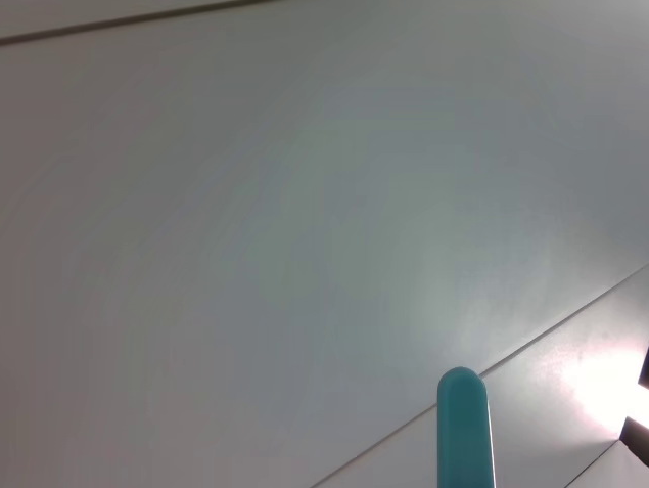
Out of the spot at <392, 387> and the spot at <88, 238>, closest to the camera is the spot at <88, 238>.
In camera coordinates, the spot at <613, 147> has a depth of 63.4 centimetres.
From where the picture was taken, the spot at <295, 338> is about 45.0 centimetres away.
